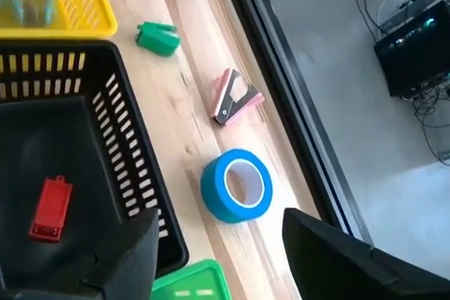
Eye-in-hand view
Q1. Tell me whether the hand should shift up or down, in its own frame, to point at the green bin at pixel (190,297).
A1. down

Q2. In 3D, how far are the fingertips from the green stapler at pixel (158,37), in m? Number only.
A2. 0.221

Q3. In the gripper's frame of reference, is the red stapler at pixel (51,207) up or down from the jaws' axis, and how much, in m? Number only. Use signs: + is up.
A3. -0.033

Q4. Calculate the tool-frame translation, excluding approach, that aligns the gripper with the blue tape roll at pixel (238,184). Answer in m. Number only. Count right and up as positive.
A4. [0.030, -0.061]

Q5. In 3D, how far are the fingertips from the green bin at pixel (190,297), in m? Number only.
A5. 0.124

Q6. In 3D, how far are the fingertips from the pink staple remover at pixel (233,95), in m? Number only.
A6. 0.215

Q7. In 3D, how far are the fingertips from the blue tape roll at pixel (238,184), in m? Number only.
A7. 0.185

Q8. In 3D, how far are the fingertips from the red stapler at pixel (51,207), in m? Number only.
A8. 0.124

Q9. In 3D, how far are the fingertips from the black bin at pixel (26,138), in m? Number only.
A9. 0.167

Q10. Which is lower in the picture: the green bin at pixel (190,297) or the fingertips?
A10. the green bin at pixel (190,297)

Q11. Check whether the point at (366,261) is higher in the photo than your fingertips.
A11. no

